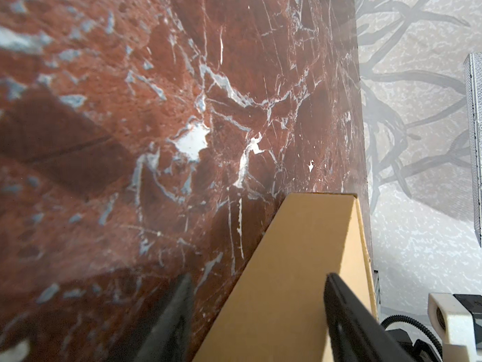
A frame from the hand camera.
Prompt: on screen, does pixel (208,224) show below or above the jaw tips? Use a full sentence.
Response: Pixel (208,224) appears above the jaw tips in the camera image.

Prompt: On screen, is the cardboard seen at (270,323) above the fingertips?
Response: No.

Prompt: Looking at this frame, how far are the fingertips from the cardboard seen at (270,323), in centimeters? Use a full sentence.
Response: The cardboard seen at (270,323) lies roughly 1.8 centimeters from the fingertips.

